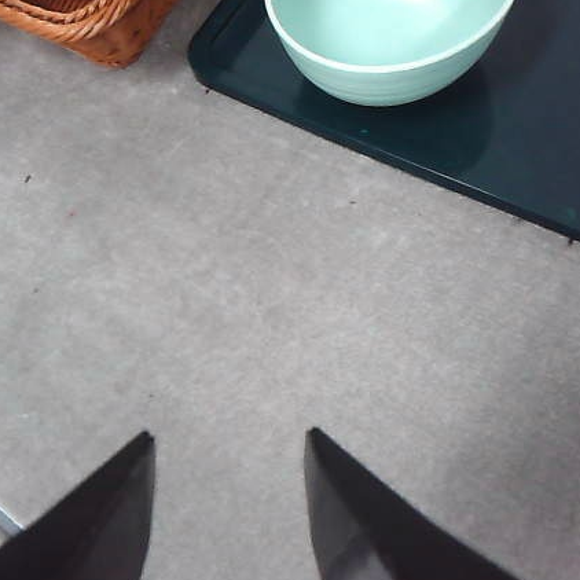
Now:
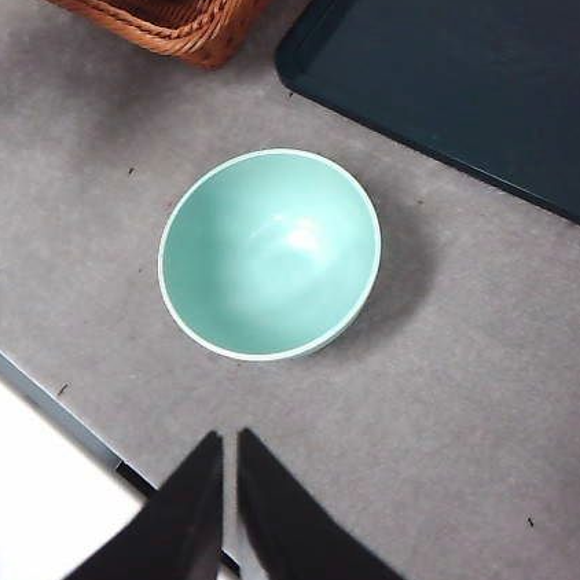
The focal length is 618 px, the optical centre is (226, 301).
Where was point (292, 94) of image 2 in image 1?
[208, 91]
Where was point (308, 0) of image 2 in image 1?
out of view
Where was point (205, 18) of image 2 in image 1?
[102, 0]
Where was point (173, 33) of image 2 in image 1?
[67, 17]
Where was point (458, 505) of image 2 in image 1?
hidden
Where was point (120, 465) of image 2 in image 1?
[7, 525]
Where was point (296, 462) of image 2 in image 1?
[218, 510]
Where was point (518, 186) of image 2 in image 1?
[458, 179]
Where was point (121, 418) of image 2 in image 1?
[10, 467]
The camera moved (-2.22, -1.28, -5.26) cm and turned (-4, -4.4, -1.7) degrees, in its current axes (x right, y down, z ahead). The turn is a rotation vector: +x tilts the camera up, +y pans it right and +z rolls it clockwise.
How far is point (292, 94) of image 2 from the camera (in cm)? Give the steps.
Same point in image 1: (208, 91)
Lens distortion: small
Without the rotation = (208, 91) rotated by (4, 4.4, 1.7) degrees = (263, 42)
Disparity in y = 42 − 94 = -52 px
Pixels from centre = 42 − 301 = -259 px
Depth = (focal length × move down − pixels from centre × move ahead) ÷ disparity = (618 × (-1.28) − (-259) × (-5.26)) ÷ (-52) = (-791.04 − 1362.34) ÷ (-52) = -2153.38 ÷ (-52) = 41.4 cm
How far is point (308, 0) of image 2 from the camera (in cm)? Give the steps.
Same point in image 1: out of view, so can't triangulate
Depth ≈ 43.6 cm
